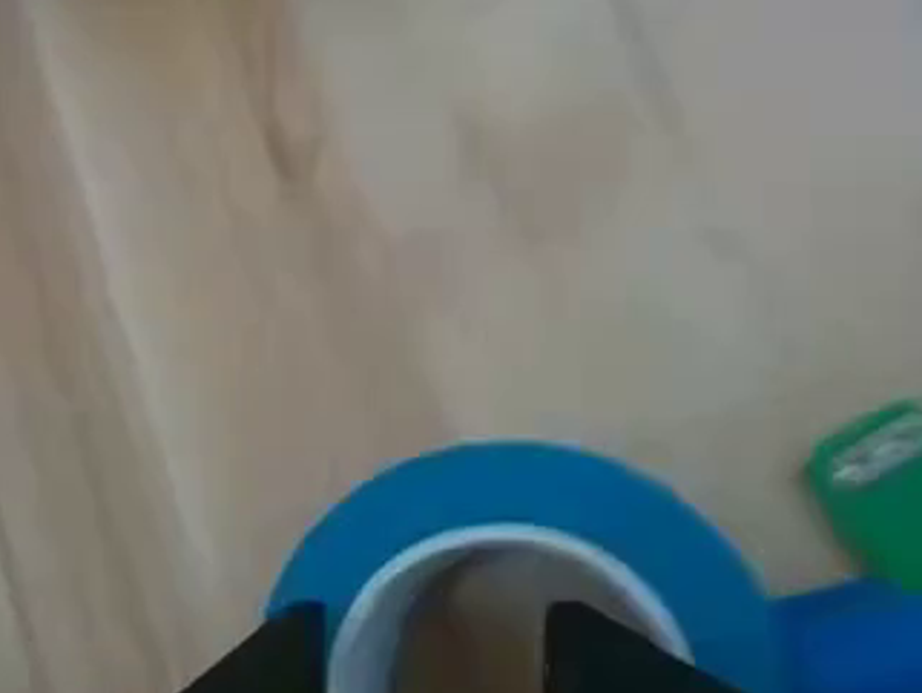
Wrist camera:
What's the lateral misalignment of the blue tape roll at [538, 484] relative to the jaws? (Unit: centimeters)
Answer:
1.1 cm right
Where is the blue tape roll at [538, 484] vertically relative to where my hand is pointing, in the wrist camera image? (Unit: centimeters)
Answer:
1.8 cm up
